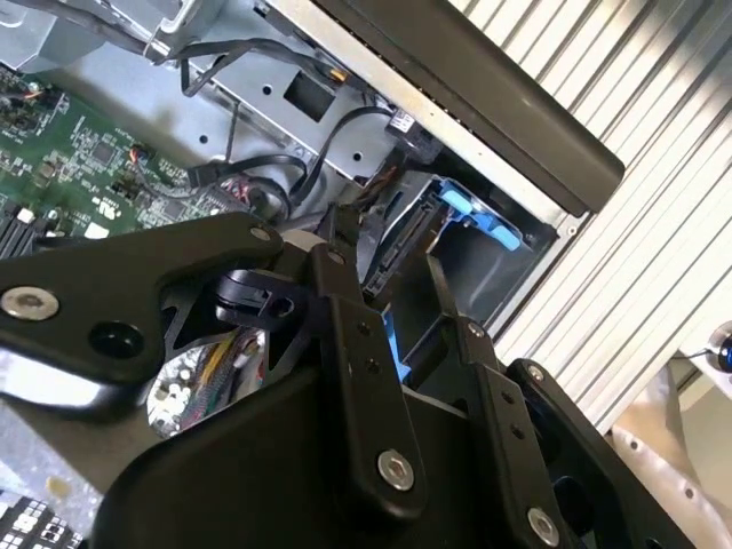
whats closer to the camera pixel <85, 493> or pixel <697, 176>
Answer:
Pixel <85, 493>
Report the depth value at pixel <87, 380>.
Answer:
5.9 centimeters
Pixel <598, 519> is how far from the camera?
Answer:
8.5 centimeters
